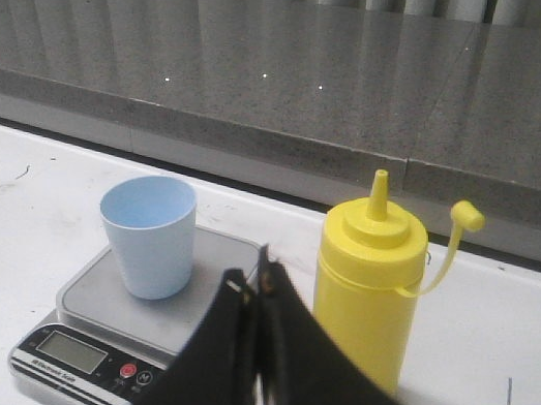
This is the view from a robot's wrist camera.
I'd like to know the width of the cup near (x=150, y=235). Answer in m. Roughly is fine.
0.06
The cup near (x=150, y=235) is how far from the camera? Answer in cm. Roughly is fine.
37
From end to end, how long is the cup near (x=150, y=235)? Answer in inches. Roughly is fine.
4
